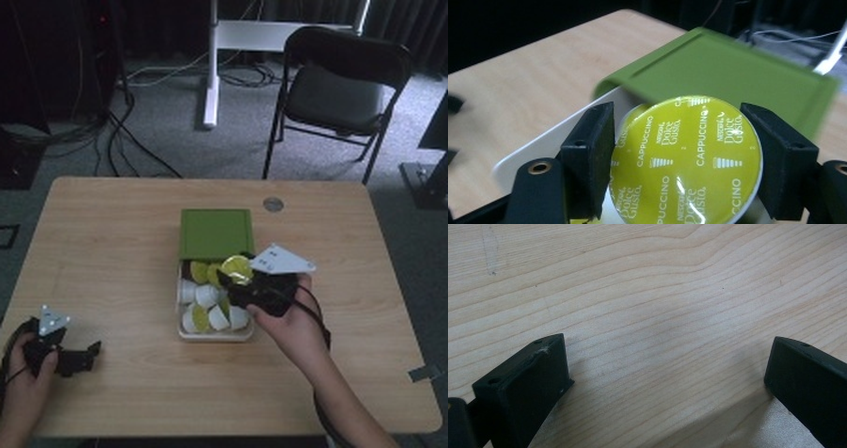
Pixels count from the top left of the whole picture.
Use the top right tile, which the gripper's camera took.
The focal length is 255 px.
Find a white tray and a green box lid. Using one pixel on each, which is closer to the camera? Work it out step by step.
White tray: at (532, 147), depth ≈ 16.5 cm
Green box lid: at (730, 80), depth ≈ 20.0 cm
Depths: 16.5 < 20.0
Answer: white tray
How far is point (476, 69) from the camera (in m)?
0.42
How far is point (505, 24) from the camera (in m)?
0.82
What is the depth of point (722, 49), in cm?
23.8
